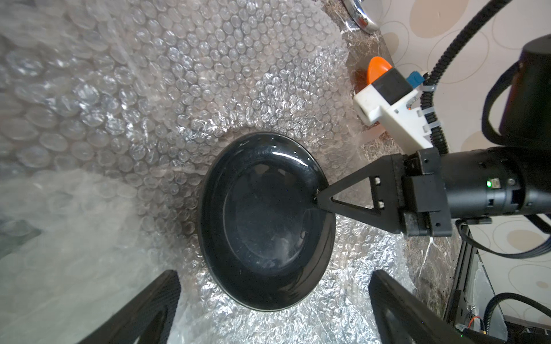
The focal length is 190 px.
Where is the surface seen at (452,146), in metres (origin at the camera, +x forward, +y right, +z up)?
(0.505, 0.472, 0.063)

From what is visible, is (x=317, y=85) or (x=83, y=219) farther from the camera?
(x=317, y=85)

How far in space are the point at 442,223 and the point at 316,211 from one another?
10.7 centimetres

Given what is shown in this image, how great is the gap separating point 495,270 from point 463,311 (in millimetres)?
270

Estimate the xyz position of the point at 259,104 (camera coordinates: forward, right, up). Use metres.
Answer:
(0.214, -0.016, 0.070)

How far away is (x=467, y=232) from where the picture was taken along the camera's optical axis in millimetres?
525

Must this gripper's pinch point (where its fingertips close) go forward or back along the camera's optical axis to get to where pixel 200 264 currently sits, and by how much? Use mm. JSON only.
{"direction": "forward", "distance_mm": 57}

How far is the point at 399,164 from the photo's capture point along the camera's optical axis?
0.173 m

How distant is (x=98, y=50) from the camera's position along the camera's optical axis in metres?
0.142

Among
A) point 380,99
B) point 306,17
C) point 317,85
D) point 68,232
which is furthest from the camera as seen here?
point 306,17

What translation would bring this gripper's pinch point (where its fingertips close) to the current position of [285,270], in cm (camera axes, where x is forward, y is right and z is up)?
(8.9, 1.2, -3.8)

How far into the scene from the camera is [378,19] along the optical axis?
42.5cm

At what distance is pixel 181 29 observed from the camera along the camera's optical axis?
0.181 meters

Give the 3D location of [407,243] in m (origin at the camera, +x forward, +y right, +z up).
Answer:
(0.335, 0.233, -0.117)

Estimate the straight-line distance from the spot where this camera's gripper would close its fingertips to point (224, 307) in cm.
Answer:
8.8

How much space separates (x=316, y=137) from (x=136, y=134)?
198 mm

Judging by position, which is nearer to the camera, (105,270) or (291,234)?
(105,270)

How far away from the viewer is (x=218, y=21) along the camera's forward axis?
206 mm

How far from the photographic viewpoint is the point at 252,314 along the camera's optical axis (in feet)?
0.547

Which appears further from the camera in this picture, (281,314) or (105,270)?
(281,314)

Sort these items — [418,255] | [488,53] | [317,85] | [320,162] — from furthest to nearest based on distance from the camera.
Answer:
[488,53]
[418,255]
[317,85]
[320,162]

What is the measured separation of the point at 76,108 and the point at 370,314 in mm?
354

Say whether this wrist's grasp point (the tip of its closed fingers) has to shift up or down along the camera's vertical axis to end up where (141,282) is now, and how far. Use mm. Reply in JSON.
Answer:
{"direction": "down", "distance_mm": 20}

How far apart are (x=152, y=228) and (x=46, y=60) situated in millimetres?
123

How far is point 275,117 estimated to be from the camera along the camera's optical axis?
0.736 ft

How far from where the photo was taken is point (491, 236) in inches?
20.08

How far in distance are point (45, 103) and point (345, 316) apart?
32.0cm
